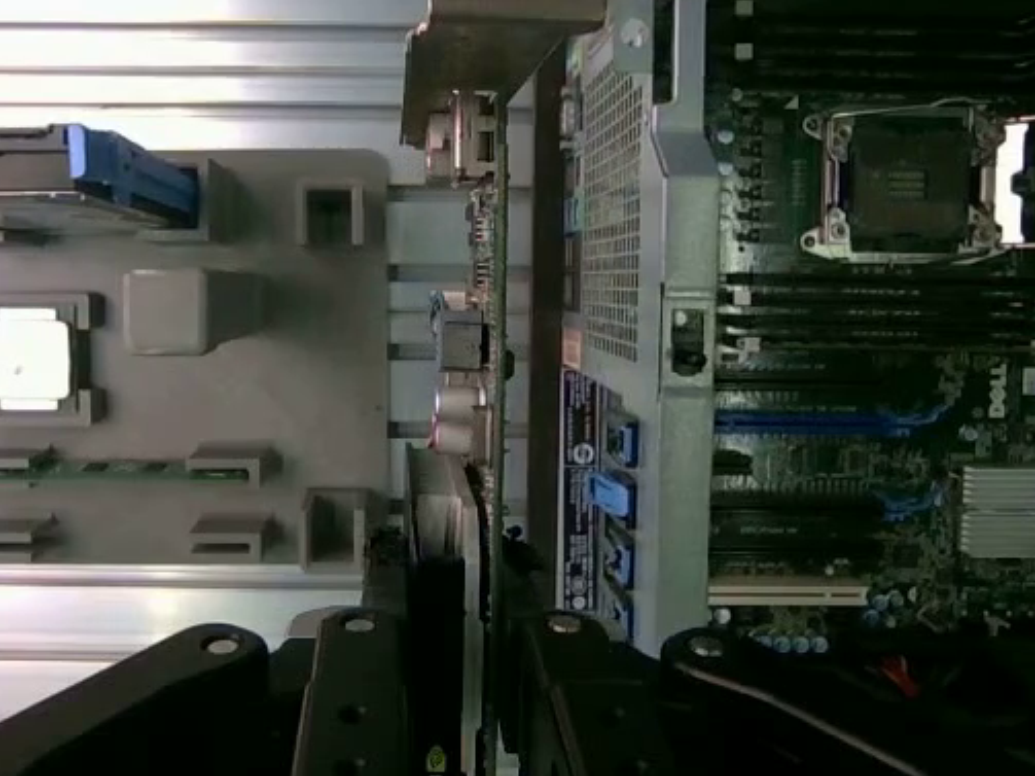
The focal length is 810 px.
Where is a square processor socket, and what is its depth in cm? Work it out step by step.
Location: (908, 171)
Edges: (824, 184), (994, 184)
Apparent size = 994 - 824 = 170 px
Actual size ≈ 8.1 cm
Depth = focal length * actual size / apparent size = 810 * 8.1 / 170 = 38.6 cm
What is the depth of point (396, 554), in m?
0.137
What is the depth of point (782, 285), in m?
0.388
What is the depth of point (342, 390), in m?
0.407
